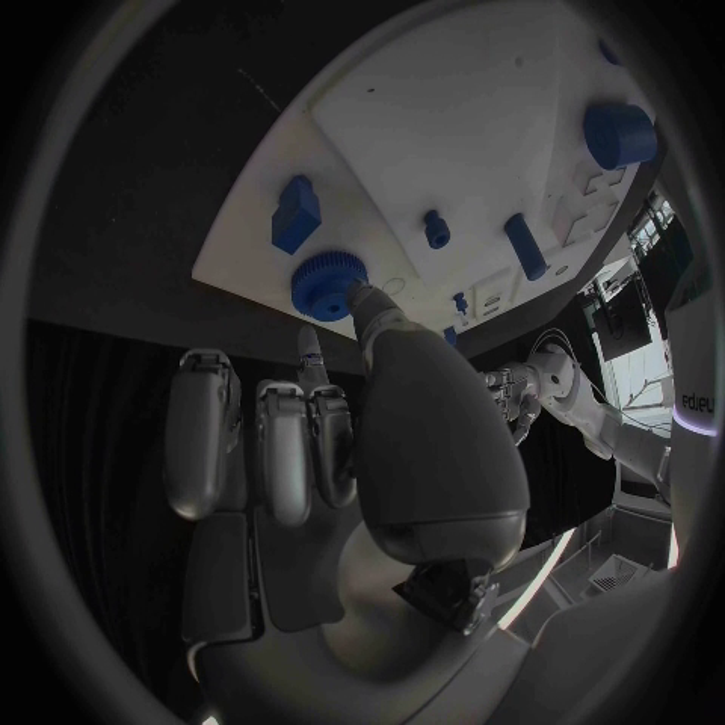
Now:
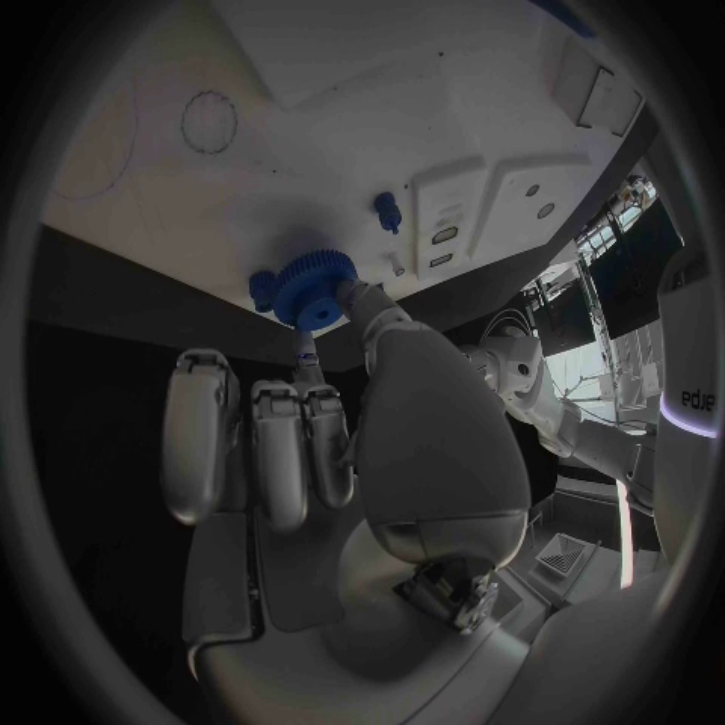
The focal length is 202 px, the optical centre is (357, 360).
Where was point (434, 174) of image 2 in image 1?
[484, 281]
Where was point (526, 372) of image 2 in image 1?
[557, 381]
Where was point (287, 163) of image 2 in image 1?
[418, 293]
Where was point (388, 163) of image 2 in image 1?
[462, 283]
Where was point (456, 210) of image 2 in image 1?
[498, 291]
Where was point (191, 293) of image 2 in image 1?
[348, 341]
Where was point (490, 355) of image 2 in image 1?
[530, 369]
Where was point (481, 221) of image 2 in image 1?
[514, 288]
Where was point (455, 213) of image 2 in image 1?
[497, 292]
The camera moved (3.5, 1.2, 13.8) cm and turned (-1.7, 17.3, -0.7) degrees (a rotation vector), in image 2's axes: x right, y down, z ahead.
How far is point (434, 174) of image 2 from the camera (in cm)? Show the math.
Match in image 1: (484, 281)
Lens distortion: too large to triangulate
Depth ≈ 9.9 cm
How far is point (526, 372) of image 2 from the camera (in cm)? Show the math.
Match in image 1: (557, 381)
Lens distortion: too large to triangulate
Depth ≈ 22.1 cm
